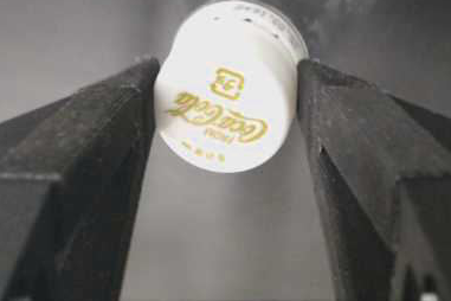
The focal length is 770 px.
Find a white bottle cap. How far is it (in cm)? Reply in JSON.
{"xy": [227, 101], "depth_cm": 15.1}
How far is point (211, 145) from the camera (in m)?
0.156
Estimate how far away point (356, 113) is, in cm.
11.4
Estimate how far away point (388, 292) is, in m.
0.113
